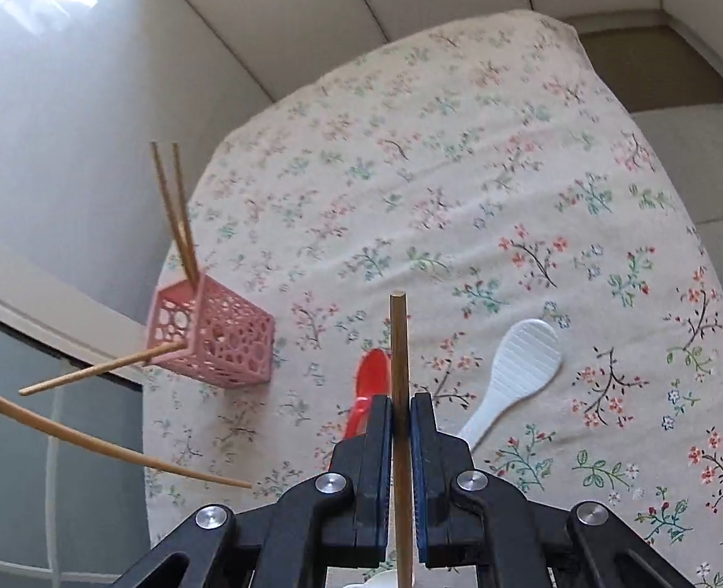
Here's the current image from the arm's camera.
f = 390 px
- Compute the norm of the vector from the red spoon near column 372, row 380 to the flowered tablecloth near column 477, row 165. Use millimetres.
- 223 millimetres
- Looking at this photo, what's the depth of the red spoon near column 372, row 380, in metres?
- 0.295 metres
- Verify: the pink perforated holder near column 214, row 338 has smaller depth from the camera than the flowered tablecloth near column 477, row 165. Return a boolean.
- True
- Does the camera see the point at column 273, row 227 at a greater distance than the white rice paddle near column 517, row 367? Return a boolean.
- True
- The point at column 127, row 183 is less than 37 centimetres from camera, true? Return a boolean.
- False
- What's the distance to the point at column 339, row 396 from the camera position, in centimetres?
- 30.9 centimetres
